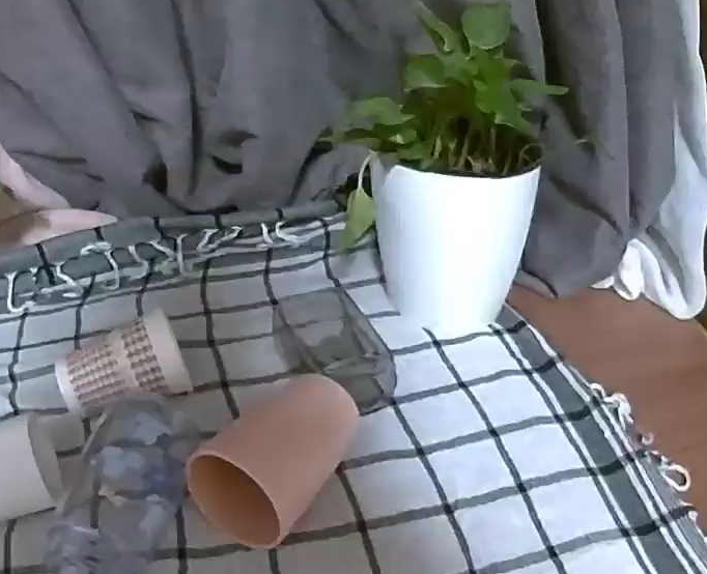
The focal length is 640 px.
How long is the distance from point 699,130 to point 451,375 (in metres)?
0.345

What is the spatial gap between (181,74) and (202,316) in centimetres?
23.0

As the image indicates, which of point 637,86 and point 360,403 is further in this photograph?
point 637,86

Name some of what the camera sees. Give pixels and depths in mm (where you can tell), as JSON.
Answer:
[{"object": "green plant", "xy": [470, 99]}, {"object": "pink cup", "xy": [275, 458], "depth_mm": 353}, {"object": "checked-pattern cup", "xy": [126, 362], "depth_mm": 441}, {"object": "clear glass", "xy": [332, 346]}, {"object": "clear plastic cup", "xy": [119, 505]}, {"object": "white cup", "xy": [5, 470], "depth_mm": 350}]

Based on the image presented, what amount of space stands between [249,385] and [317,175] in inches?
10.31

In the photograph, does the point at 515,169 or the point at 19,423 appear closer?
the point at 19,423

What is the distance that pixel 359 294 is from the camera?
60.3 centimetres

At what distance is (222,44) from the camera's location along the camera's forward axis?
517mm

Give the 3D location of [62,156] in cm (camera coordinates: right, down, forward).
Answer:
(-29.8, -15.2, 62.6)

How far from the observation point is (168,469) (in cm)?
35.7

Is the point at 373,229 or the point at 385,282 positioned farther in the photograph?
the point at 373,229

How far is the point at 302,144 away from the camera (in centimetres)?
60.3

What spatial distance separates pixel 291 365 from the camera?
0.519 m

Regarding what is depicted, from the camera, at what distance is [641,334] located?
58.2 cm

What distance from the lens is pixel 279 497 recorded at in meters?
0.339

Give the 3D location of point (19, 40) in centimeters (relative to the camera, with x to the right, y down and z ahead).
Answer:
(-26.6, -22.9, 46.9)

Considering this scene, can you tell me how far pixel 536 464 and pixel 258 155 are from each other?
0.365 meters

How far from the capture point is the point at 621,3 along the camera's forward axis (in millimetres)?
478
